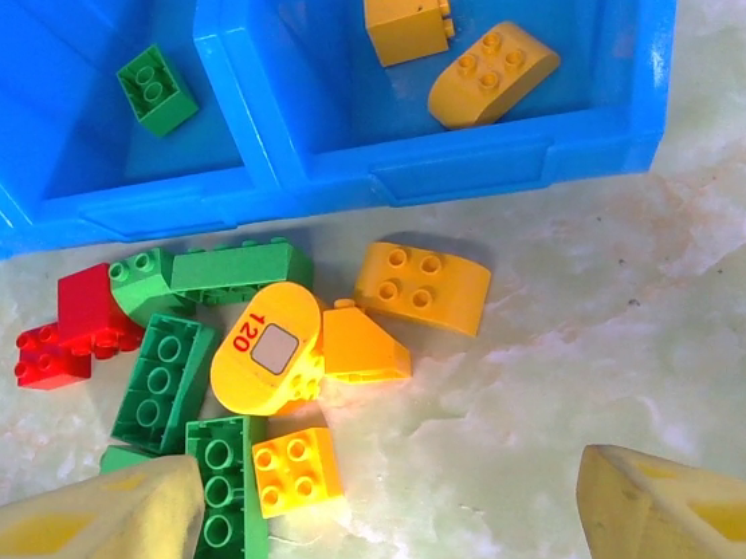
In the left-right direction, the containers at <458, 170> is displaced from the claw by 3.1 cm to the right.
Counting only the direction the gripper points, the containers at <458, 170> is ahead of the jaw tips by 14.9 cm.
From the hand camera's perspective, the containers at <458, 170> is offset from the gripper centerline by 1.8 cm up.
